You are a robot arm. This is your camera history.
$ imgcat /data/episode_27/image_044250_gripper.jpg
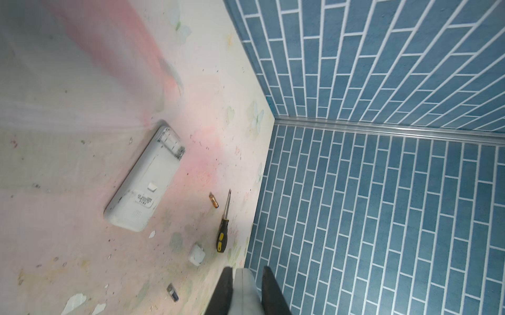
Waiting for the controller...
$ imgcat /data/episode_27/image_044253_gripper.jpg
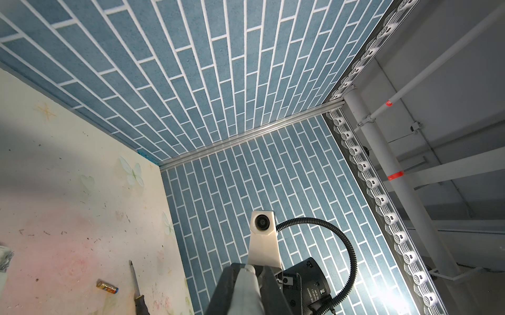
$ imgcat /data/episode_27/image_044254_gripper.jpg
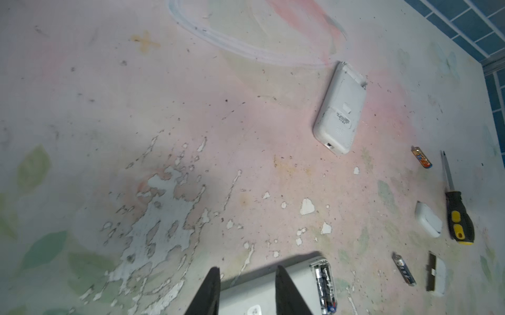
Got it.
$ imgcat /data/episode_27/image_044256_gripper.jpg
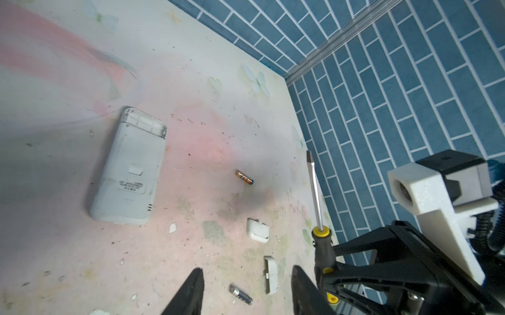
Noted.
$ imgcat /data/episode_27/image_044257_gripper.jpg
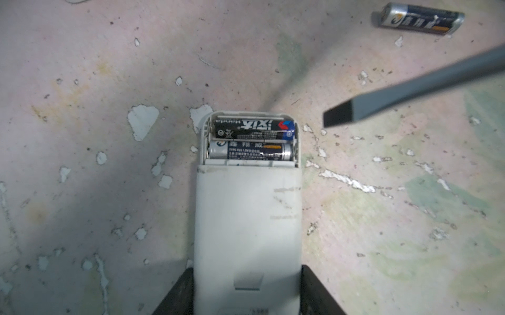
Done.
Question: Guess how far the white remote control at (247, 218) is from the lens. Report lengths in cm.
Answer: ~8.6 cm

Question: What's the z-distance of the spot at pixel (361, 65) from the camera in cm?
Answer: ~10.8 cm

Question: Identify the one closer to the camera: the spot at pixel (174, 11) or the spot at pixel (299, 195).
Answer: the spot at pixel (299, 195)

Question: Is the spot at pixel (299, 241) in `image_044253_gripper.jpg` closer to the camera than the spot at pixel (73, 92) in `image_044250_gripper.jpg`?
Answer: nope

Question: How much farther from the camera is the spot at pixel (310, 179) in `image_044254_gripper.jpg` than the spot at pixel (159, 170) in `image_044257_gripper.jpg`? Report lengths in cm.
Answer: 11.2 cm

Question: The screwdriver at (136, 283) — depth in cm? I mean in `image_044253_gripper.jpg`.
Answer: ~41.0 cm

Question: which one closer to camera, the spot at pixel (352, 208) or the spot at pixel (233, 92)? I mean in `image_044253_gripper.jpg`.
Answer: the spot at pixel (233, 92)

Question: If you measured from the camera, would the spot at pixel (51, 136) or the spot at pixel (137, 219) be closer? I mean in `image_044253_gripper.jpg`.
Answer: the spot at pixel (51, 136)

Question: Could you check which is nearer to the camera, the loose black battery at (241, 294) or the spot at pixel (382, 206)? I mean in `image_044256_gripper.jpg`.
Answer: the loose black battery at (241, 294)

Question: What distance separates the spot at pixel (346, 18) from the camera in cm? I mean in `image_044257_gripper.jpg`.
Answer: ~11.0 cm

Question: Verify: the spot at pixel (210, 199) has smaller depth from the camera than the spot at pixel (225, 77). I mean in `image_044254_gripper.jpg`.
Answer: yep

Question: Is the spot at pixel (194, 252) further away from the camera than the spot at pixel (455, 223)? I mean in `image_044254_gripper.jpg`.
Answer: nope

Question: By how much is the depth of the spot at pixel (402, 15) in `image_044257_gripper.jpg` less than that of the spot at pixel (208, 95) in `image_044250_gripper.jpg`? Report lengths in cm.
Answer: 23.5 cm

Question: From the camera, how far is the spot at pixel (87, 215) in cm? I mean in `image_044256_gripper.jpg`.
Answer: ~17.7 cm

